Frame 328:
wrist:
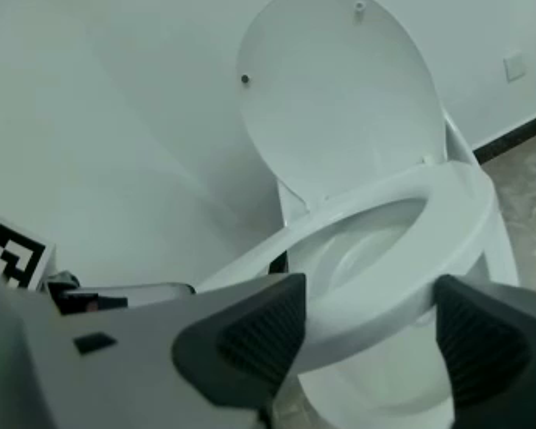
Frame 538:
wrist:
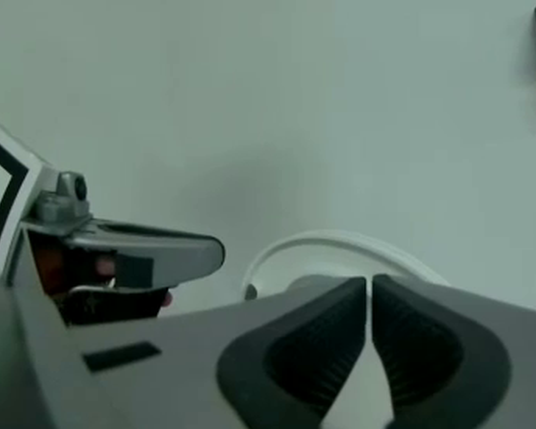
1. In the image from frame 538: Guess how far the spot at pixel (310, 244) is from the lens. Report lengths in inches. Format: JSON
{"answer_in": 10.1}
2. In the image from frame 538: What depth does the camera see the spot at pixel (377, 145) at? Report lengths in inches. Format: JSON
{"answer_in": 16.4}
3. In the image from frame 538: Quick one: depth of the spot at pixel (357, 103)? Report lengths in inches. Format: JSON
{"answer_in": 16.1}
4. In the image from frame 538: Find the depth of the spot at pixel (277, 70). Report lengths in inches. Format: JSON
{"answer_in": 19.5}
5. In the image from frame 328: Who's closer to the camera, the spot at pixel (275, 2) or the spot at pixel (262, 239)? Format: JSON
{"answer": "spot at pixel (275, 2)"}
